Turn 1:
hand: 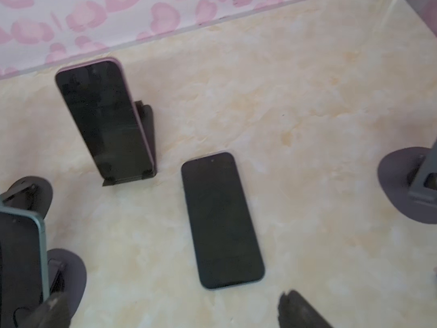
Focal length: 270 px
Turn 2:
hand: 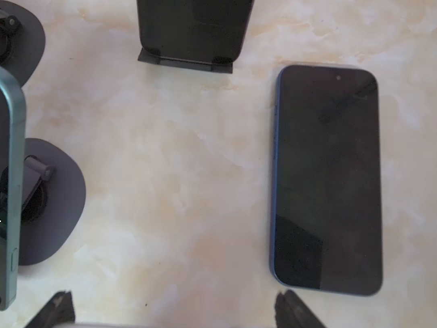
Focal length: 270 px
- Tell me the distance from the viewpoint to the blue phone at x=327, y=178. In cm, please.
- 20.6 centimetres
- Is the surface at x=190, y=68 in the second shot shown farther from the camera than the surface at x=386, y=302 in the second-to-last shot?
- No
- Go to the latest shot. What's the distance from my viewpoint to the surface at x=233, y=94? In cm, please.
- 21.6 centimetres
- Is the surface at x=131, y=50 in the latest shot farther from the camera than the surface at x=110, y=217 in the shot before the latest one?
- No
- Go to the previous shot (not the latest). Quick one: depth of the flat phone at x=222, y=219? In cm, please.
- 32.6 centimetres
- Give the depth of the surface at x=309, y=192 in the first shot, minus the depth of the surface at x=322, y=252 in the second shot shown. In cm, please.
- 14.8 centimetres
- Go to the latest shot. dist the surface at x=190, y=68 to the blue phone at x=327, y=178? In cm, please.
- 12.5 centimetres
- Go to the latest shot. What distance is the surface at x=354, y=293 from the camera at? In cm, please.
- 19.8 centimetres
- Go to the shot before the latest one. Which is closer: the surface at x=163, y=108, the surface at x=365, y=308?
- The surface at x=365, y=308
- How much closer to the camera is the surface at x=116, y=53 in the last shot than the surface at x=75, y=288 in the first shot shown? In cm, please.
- 9.6 centimetres
